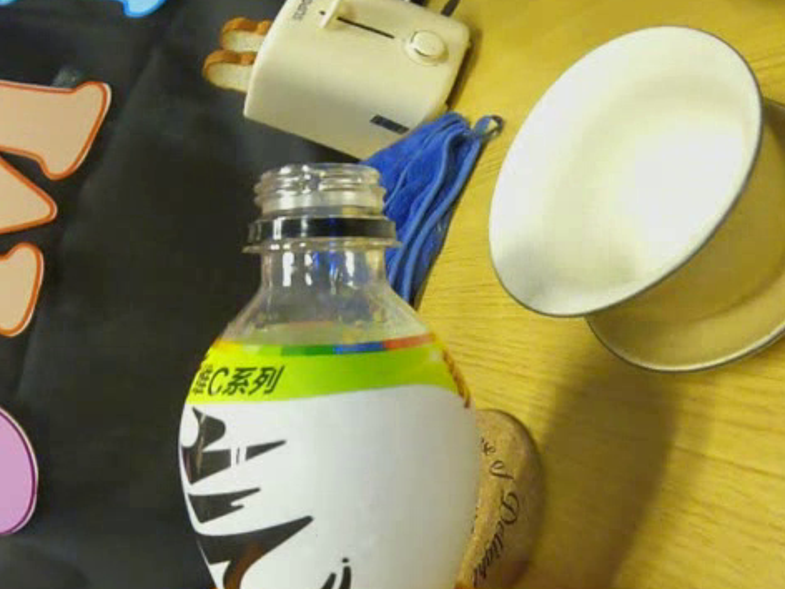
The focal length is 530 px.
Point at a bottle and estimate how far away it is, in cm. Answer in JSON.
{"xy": [331, 450], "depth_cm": 7.8}
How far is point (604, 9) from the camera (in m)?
0.20
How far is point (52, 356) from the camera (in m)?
0.57
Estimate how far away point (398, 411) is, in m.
0.08
